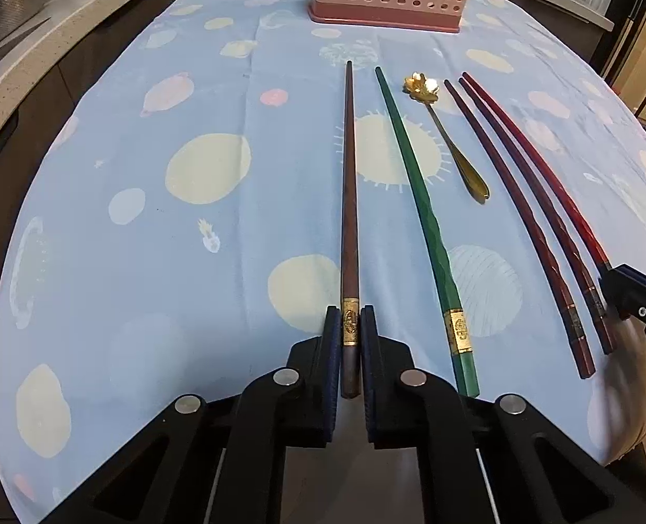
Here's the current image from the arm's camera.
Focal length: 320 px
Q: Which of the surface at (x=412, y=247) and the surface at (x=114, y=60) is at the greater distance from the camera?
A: surface at (x=114, y=60)
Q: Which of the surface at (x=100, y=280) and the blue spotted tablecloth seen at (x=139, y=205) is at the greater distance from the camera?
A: blue spotted tablecloth seen at (x=139, y=205)
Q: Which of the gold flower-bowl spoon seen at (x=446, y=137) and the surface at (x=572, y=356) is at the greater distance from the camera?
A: gold flower-bowl spoon seen at (x=446, y=137)
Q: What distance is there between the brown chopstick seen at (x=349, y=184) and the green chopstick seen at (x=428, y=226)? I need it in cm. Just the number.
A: 4.6
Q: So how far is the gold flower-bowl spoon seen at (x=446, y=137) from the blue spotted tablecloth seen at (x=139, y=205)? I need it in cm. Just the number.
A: 19.1
